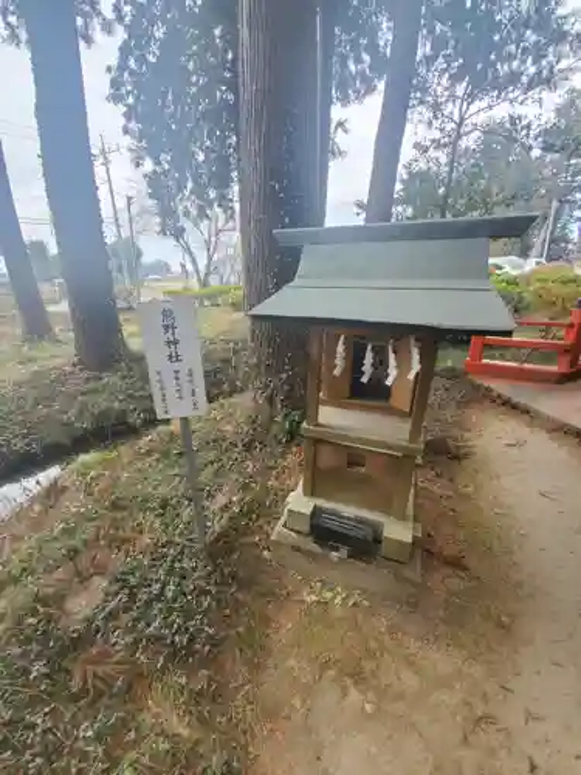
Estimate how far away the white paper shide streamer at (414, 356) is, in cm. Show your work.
Opposite edges: (414, 337), (410, 380)
Physical size ≈ 20.5 cm
Size in pixels = √((414 - 410)² + (380 - 337)²) = 43 px
Focal length ≈ 380 px
Depth = focal length × physical size / size in pixels = 380 × 20.5 / 43 = 181.2 cm
